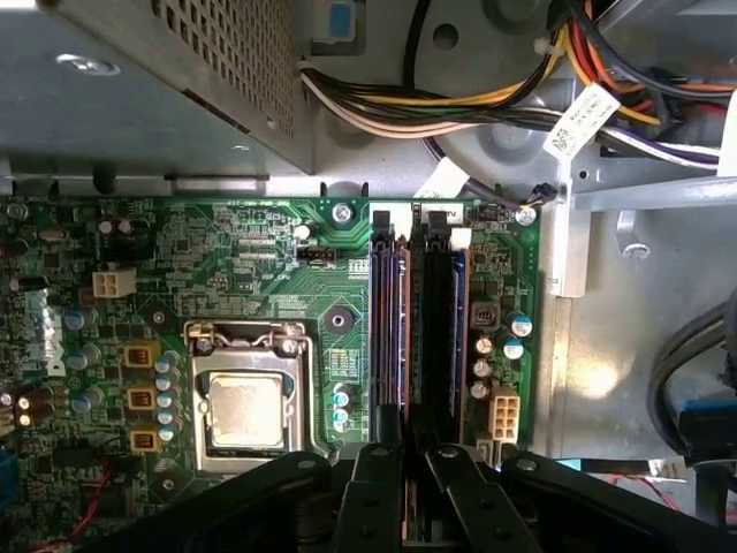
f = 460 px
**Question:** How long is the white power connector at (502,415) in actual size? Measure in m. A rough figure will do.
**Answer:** 0.02 m.

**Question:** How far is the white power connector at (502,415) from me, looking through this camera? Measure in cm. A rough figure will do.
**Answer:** 18 cm.

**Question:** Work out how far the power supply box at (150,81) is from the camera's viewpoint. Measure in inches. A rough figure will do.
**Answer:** 2 in.

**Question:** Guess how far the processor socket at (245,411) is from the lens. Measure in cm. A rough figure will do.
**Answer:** 19 cm.

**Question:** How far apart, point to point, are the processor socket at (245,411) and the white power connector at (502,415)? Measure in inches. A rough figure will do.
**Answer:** 4 in.

